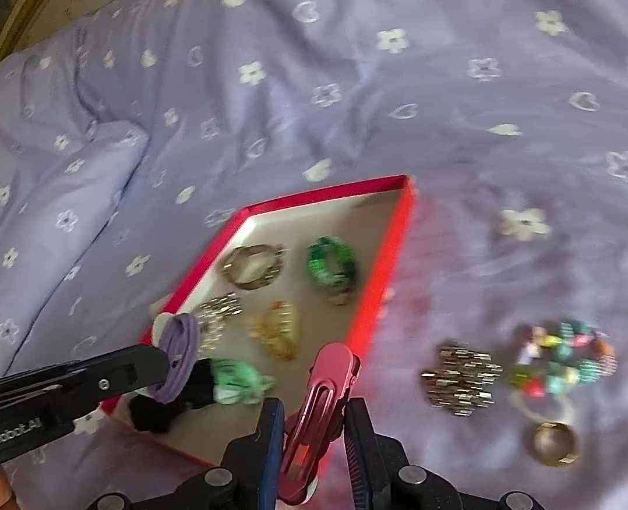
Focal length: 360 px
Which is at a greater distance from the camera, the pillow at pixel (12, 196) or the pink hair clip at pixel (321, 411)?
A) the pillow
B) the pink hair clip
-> A) the pillow
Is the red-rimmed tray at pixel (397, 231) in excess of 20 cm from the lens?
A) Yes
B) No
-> A) Yes
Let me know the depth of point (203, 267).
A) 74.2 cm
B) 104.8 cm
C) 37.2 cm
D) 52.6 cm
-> C) 37.2 cm
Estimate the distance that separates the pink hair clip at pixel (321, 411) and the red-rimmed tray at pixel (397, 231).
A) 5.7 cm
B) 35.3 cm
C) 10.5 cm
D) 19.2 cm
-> D) 19.2 cm
